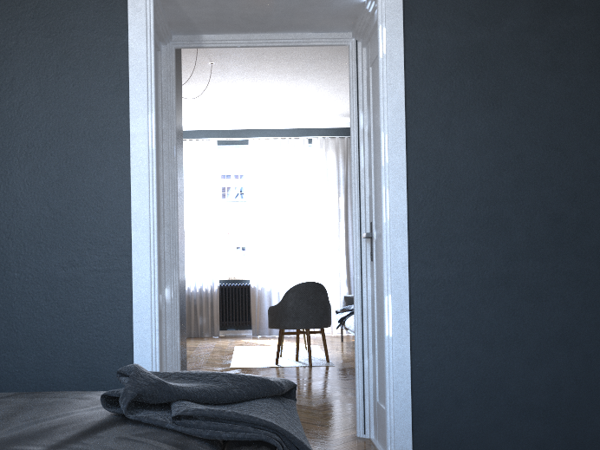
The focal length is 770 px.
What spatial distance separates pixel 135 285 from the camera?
3221mm

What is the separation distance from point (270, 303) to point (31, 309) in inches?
298

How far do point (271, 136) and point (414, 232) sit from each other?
7877 millimetres

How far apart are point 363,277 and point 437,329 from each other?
0.95 m

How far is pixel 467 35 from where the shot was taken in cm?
340

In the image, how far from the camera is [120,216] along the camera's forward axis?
326 centimetres

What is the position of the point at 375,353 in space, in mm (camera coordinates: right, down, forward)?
(397, 673, 4030)

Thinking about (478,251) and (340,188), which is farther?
(340,188)

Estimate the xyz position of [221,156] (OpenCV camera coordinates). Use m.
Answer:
(-1.15, -1.00, 11.21)

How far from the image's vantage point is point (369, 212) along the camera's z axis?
13.7 ft

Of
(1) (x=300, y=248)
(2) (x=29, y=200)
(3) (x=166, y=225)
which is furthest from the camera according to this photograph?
(1) (x=300, y=248)

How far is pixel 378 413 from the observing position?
397 centimetres

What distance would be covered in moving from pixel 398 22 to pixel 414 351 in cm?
141

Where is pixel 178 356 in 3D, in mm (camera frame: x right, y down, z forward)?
(-670, 725, 4178)

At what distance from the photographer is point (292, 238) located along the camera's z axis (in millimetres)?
10756

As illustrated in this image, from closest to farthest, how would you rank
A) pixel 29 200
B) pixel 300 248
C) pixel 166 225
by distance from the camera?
pixel 29 200, pixel 166 225, pixel 300 248

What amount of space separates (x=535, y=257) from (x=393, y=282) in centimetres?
63

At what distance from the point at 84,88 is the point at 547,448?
2.52 metres

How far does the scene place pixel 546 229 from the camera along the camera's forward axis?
11.1 feet

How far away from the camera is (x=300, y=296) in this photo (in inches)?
288

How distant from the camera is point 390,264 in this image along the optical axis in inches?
130

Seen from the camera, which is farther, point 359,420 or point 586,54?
point 359,420

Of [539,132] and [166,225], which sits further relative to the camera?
[166,225]
